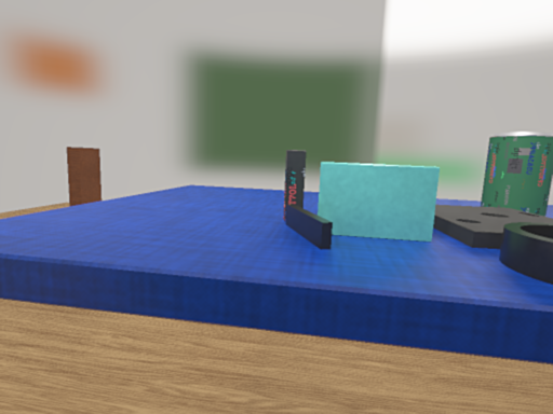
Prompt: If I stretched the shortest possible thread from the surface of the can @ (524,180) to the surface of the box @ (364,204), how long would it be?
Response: around 0.215 m

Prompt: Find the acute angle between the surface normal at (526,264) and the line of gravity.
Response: around 90 deg

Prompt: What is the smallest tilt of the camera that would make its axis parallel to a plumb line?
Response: around 81 deg

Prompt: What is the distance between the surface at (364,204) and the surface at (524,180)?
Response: around 0.274 m

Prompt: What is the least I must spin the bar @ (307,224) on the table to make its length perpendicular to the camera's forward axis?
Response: around 75 deg

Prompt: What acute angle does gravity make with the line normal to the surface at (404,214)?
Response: around 90 deg

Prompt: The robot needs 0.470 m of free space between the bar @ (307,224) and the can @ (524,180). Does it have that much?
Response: no

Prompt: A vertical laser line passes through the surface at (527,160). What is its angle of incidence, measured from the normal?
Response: around 90 deg

